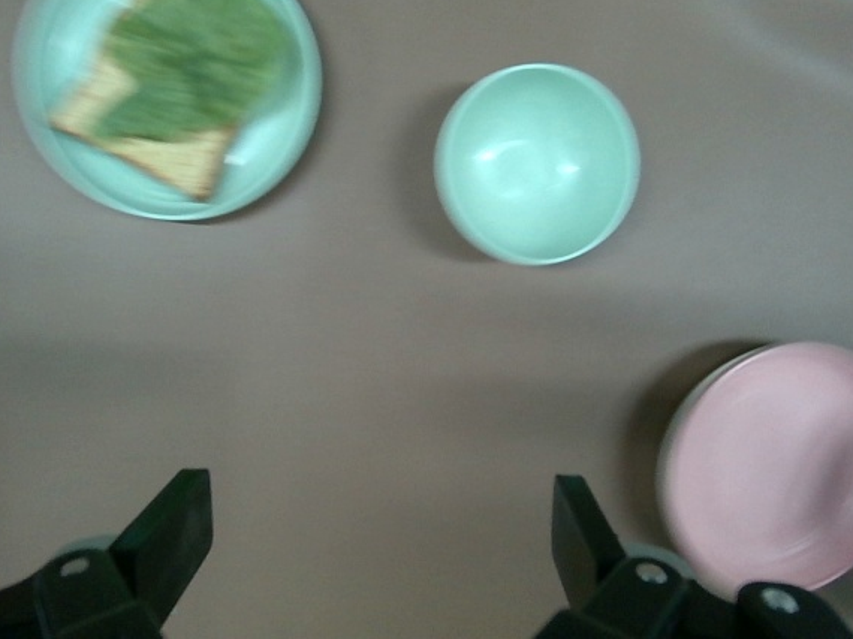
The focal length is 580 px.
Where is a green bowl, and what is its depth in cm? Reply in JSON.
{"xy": [539, 162], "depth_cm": 43.1}
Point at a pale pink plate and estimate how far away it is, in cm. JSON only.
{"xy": [781, 469], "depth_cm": 44.6}
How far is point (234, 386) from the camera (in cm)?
43.8
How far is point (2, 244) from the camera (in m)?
0.421
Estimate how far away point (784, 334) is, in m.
0.462
